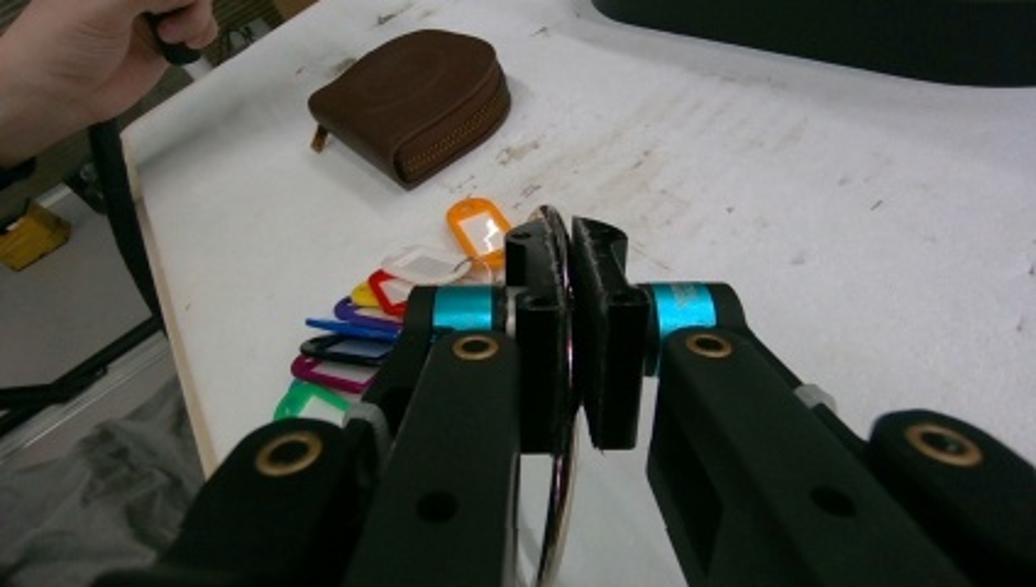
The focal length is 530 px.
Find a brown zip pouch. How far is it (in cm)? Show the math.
Location: (416, 103)
Endpoints: (351, 146), (493, 51)
Size in pixels = sqrt((493 - 351)**2 + (146 - 51)**2) = 171 px
Physical size ~ 8.6 cm
Depth = focal length * physical size / size in pixels = 530 * 8.6 / 171 = 26.7 cm
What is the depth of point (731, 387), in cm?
6.7
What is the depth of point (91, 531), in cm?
27.6
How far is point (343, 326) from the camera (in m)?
0.206
